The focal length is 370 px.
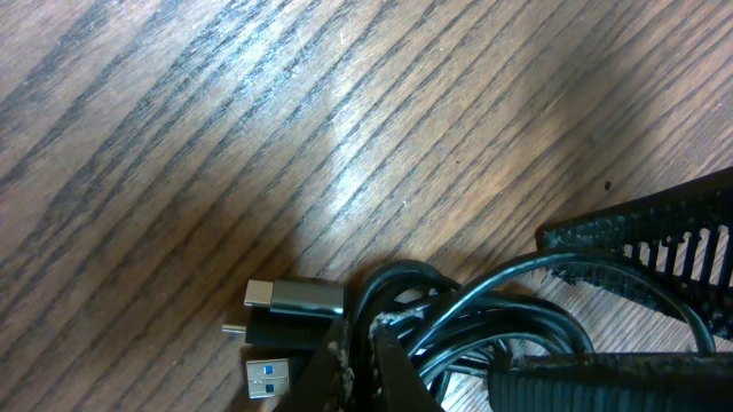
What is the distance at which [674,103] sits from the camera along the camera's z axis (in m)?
0.150

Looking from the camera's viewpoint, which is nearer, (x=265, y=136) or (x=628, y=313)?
(x=265, y=136)

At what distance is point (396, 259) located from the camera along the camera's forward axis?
0.122 metres

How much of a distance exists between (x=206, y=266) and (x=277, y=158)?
0.119ft

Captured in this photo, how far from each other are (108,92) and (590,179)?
16.0cm

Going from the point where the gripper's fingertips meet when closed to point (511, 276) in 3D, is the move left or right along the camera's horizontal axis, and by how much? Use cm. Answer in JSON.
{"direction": "right", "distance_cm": 4.5}

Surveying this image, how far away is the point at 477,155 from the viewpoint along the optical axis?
126 mm

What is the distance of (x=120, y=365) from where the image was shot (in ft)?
0.330

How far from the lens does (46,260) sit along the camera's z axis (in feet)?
0.304

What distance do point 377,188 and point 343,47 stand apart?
0.140ft

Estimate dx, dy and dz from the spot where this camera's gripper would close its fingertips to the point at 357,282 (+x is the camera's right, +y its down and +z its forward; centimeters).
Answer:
(-0.2, -1.0, 2.3)

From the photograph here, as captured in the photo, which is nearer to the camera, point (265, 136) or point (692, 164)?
point (265, 136)

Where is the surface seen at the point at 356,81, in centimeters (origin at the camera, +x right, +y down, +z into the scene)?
(-0.3, -3.7, 11.1)

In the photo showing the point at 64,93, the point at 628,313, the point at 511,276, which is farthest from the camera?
the point at 628,313

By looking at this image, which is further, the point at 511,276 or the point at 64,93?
the point at 511,276

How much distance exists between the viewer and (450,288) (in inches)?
4.74

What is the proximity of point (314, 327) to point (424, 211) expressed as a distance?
0.164ft

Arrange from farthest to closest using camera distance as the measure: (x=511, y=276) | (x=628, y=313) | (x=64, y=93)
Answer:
1. (x=628, y=313)
2. (x=511, y=276)
3. (x=64, y=93)

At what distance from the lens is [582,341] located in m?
0.127

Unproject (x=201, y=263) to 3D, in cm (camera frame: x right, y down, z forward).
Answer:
(-4.7, 1.6, 10.4)

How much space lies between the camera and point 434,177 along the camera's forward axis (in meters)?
0.122

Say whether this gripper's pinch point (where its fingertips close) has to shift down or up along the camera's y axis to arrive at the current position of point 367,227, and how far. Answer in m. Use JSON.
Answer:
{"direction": "up", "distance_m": 0.027}

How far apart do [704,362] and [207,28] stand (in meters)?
0.126

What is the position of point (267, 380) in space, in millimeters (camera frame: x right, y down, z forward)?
(-29, 51, 108)

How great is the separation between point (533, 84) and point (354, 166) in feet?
0.232

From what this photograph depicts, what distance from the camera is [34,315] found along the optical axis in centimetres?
9.3

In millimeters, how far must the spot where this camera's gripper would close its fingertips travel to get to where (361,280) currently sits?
26
